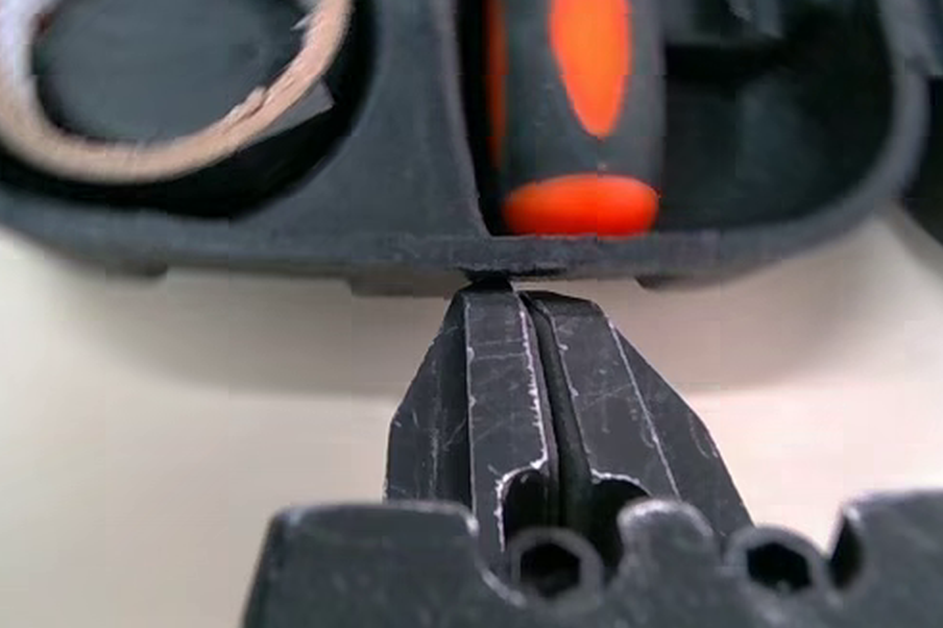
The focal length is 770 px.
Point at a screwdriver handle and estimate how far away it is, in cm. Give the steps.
Position in the image: (559, 60)
Edges: (488, 33), (661, 33)
Span in the image = 661 - 488 = 173 px
Actual span: about 2.6 cm
Depth = focal length * actual span / span in the image = 770 * 2.6 / 173 = 11.6 cm
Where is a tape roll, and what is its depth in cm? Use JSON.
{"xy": [146, 10], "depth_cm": 11.5}
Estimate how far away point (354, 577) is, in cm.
5.0
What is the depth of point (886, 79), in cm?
11.1
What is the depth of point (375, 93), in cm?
11.0
